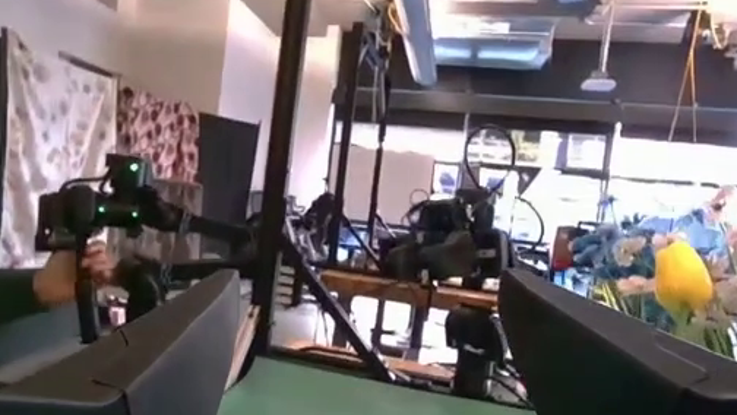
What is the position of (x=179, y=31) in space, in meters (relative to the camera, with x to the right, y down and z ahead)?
(-1.788, -1.662, 4.373)

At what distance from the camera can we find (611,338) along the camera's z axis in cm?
7.4

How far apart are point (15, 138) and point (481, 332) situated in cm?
290.6

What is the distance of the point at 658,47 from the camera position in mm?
4530

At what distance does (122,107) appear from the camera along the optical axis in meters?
3.383

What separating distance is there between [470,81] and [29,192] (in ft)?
12.579

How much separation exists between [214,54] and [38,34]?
55.18 inches

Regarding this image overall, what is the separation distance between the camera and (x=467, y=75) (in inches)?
187.58

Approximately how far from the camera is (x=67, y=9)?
363.8 cm

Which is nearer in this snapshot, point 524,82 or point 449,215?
point 449,215

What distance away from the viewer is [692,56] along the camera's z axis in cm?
443.0

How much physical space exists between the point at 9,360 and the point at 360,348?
280.9cm

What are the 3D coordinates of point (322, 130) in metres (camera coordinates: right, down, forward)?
(-0.455, -0.746, 4.621)

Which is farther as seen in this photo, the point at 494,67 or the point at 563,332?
the point at 494,67

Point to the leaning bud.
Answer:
[683, 276]

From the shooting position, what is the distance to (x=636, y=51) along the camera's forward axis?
4556 mm

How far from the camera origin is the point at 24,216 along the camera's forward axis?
2613mm

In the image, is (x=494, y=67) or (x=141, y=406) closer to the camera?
(x=141, y=406)
